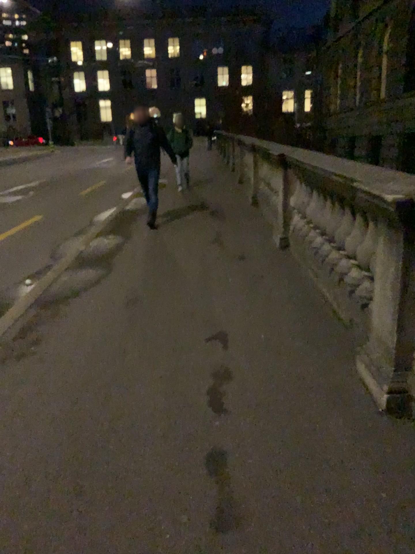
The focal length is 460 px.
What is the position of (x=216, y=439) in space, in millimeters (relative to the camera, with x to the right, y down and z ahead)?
(45, 799, 2203)

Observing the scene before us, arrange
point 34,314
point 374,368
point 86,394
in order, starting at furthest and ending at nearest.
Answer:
point 34,314 > point 86,394 > point 374,368

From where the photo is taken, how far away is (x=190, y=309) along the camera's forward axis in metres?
3.81

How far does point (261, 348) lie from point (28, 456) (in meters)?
1.53

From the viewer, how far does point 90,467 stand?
2086mm

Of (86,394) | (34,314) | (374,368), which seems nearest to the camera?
(374,368)

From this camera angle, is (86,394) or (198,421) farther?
(86,394)

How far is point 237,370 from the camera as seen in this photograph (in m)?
2.82

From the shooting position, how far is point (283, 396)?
2494 millimetres

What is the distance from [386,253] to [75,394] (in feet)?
6.16

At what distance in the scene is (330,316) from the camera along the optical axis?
339 cm

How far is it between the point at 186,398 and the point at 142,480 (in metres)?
0.64

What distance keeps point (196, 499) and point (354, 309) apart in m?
1.80

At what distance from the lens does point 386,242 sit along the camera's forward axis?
2.29m

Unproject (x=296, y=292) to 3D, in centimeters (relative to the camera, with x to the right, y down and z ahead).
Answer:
(76, 18, 395)

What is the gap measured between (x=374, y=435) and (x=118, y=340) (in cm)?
188

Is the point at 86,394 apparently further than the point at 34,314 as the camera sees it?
No

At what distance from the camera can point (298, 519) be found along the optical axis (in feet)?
5.65

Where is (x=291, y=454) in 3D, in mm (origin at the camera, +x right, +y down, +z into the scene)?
(376, 810, 2047)

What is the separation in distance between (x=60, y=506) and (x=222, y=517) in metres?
0.67

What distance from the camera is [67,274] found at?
498 centimetres

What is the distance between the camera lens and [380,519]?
5.54 ft
